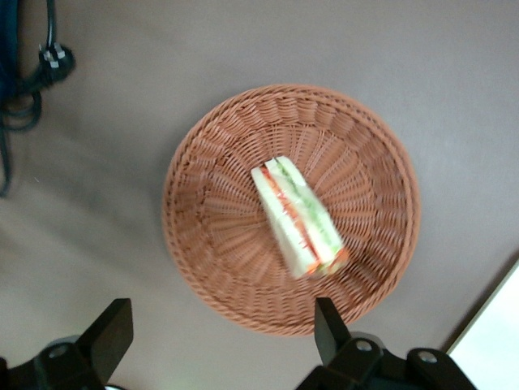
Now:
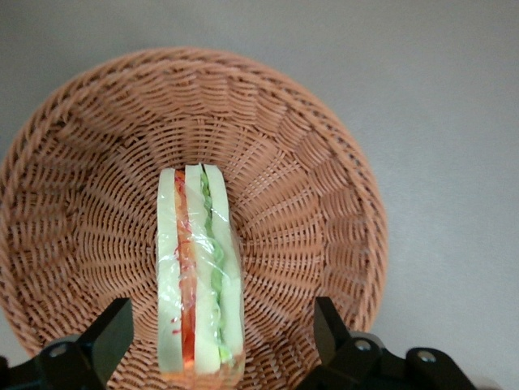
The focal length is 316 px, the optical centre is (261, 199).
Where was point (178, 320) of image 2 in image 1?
[302, 242]
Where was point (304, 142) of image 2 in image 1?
[334, 120]
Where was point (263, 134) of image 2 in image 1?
[306, 125]
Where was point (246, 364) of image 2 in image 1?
[345, 279]
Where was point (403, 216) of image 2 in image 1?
[419, 145]
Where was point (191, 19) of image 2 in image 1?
[235, 69]
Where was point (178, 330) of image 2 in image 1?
[304, 246]
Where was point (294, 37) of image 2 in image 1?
[304, 55]
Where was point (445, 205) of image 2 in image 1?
[447, 127]
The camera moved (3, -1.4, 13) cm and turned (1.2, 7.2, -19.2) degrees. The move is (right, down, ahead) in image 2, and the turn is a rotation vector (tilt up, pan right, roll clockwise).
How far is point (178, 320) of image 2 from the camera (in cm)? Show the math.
Match in image 1: (302, 242)
Lens distortion: small
Without the rotation = (302, 242) rotated by (-1.2, -7.2, 19.2) degrees = (245, 253)
Shift in x = 245 − 178 = 67 px
Pixels from centre = 245 − 261 = -16 px
Depth = (focal length × move right − pixels from centre × move ahead) ÷ shift = (316 × 3 − (-16) × 13) ÷ 67 = (948 − (-208)) ÷ 67 = 1156 ÷ 67 = 17.3 cm
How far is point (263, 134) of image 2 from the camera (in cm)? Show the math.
Match in image 1: (306, 125)
Lens distortion: small
Without the rotation = (306, 125) rotated by (-1.2, -7.2, 19.2) degrees = (287, 145)
Shift in x = 287 − 263 = 24 px
Pixels from centre = 287 − 261 = 26 px
Depth = (focal length × move right − pixels from centre × move ahead) ÷ shift = (316 × 3 − 26 × 13) ÷ 24 = (948 − 338) ÷ 24 = 610 ÷ 24 = 25.4 cm
